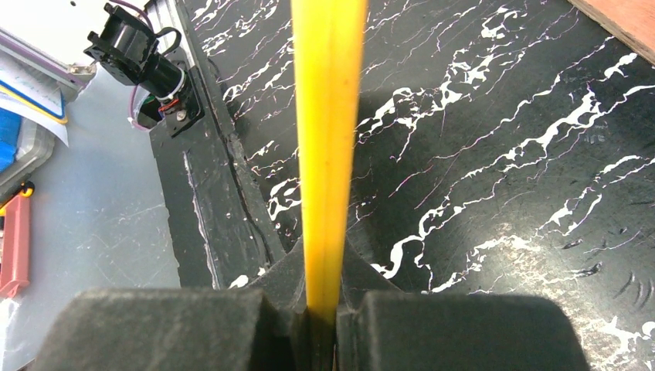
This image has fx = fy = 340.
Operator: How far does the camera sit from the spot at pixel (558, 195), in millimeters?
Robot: The spot at pixel (558, 195) sits about 275 millimeters away.
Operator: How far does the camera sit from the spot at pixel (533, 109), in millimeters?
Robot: The spot at pixel (533, 109) sits about 308 millimeters away.
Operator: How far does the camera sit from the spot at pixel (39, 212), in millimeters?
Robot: The spot at pixel (39, 212) sits about 657 millimeters away.
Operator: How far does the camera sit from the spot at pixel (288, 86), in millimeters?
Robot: The spot at pixel (288, 86) sits about 462 millimeters away.
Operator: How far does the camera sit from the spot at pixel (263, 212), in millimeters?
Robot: The spot at pixel (263, 212) sits about 407 millimeters away.
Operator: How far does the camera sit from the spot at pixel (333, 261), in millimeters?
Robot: The spot at pixel (333, 261) sits about 71 millimeters away.
